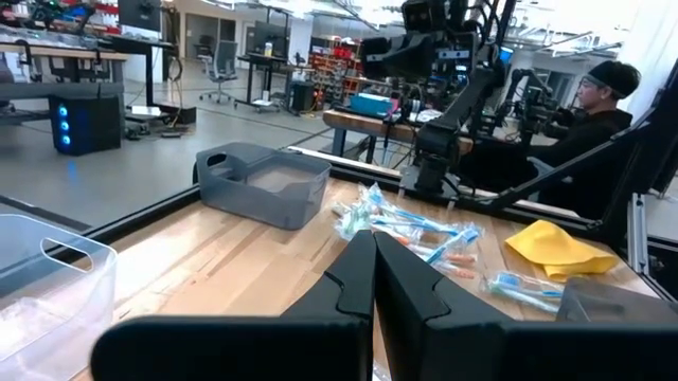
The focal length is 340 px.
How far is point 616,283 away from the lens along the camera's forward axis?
0.532 meters

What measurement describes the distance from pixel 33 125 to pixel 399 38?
14.189 ft

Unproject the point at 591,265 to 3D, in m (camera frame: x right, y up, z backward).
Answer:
(0.399, -0.115, -0.542)

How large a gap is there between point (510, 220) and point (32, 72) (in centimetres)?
381.2

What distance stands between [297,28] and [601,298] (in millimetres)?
5259

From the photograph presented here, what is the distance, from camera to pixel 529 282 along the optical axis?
0.484m

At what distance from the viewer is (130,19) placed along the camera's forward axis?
11.302 feet

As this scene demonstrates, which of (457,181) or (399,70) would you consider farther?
(457,181)

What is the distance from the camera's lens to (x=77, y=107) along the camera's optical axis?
113.99 inches

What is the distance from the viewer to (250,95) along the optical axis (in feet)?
17.185

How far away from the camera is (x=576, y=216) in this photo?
778 millimetres

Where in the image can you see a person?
(593, 95)

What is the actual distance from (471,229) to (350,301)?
0.477 meters

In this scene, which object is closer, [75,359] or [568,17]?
[75,359]

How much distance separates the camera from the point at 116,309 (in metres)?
0.325

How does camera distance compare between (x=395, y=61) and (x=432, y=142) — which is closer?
(x=395, y=61)

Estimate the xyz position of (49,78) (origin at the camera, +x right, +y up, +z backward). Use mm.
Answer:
(-2635, 1035, -3067)

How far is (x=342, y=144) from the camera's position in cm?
191.5
